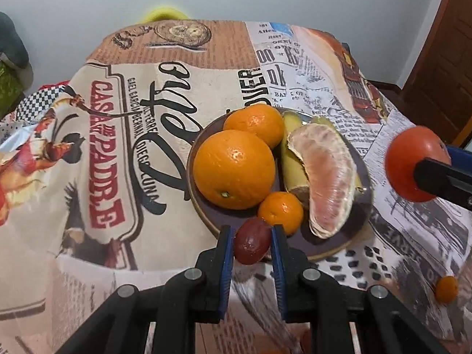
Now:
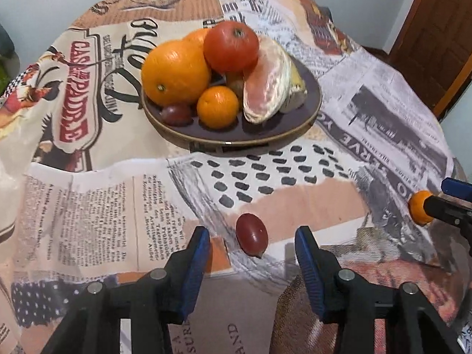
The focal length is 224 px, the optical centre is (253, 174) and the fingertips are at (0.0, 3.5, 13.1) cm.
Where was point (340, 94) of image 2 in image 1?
[383, 177]
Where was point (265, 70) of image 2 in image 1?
[332, 177]
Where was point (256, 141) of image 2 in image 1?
[320, 255]
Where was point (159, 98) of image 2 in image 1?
[217, 201]
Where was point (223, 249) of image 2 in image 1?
out of view
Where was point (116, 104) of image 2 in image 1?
[156, 187]
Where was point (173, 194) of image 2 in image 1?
[239, 310]
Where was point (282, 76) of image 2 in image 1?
[350, 186]
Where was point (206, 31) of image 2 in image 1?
[260, 112]
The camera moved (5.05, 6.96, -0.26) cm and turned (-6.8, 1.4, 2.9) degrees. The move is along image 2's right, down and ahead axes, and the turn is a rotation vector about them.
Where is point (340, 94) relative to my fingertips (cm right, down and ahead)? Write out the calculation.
Same point in image 1: (383, 177)
Lens distortion: too large to triangulate
Depth by eye ≈ 26.2 cm
Right of the camera ≈ 11.2 cm
Down from the camera ≈ -10.4 cm
From the fingertips = (right, down, depth) - fingertips = (11.2, -10.4, 26.2) - (0.0, 3.5, 13.1) = (11.2, -13.9, 13.1) cm
If I closed now, would that point be between the fingertips? no
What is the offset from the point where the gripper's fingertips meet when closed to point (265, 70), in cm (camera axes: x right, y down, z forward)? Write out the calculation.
Same point in image 1: (332, 177)
Lens distortion: too large to triangulate
Depth by eye ≈ 17.9 cm
Right of the camera ≈ 1.0 cm
Down from the camera ≈ -9.1 cm
From the fingertips = (right, down, depth) - fingertips = (1.0, -9.1, 17.9) - (0.0, 3.5, 13.1) = (1.0, -12.6, 4.8) cm
If I closed now, would that point be between the fingertips? no
